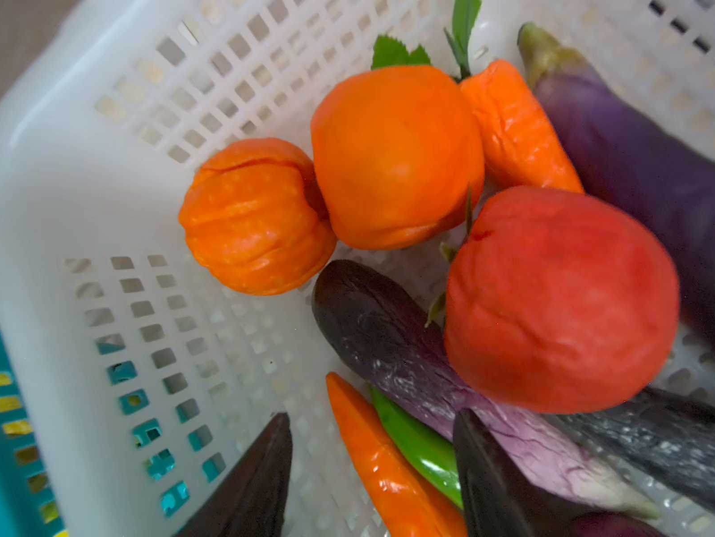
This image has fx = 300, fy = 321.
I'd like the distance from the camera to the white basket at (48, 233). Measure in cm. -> Somewhere near 11.2 centimeters.
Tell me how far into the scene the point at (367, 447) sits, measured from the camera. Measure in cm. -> Looks like 14.5 centimeters.
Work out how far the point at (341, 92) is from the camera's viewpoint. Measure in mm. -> 112 millimeters or so.
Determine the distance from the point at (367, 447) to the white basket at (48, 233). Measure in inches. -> 5.9 inches
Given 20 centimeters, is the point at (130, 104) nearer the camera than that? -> Yes.
